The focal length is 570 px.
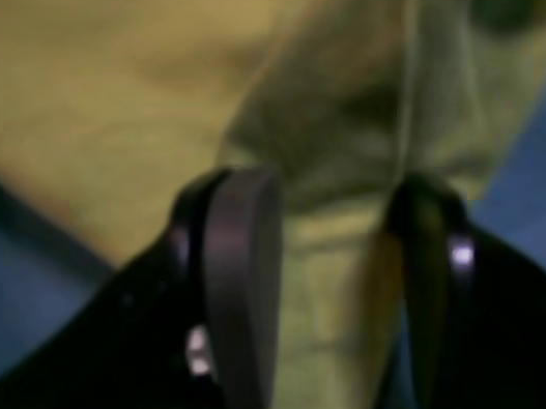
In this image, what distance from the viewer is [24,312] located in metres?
0.180

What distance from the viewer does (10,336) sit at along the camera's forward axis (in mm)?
181

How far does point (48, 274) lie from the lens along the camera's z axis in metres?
0.178

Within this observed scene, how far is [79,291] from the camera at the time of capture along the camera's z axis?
0.561 feet

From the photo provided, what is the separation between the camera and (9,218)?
188 millimetres
